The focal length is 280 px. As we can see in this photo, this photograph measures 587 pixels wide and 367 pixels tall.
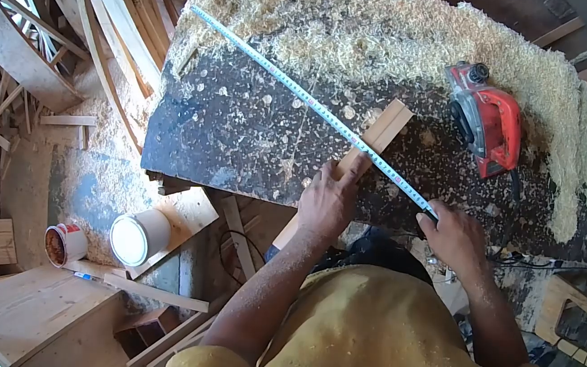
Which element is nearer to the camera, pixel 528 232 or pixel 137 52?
pixel 528 232

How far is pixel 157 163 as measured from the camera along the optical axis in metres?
0.632

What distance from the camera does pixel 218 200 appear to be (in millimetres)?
1326

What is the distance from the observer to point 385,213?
22.15 inches

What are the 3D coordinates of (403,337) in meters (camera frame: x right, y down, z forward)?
(0.111, 0.165, 0.244)

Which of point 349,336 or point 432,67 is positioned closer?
point 349,336

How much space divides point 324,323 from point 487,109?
504 millimetres

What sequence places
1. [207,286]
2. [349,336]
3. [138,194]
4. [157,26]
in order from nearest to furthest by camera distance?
[349,336] < [157,26] < [138,194] < [207,286]

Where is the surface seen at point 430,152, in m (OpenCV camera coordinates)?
(0.295, -0.070, 0.547)

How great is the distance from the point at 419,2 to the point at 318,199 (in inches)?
22.30

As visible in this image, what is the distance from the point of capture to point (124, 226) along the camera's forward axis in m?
0.843

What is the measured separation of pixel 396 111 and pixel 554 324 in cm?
194.4

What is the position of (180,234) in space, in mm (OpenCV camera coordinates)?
(-474, 202, 1065)

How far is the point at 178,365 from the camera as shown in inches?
10.40

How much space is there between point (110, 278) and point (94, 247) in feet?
0.607

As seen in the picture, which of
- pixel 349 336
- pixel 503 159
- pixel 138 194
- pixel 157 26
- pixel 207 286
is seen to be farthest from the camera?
pixel 207 286

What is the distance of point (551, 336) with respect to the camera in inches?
39.12

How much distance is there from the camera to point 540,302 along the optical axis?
121.5 centimetres

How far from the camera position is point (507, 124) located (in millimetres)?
392

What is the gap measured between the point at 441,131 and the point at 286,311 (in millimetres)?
485

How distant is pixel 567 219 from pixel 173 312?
4.951ft

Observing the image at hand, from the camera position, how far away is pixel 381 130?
44.8cm

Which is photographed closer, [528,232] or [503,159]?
[503,159]
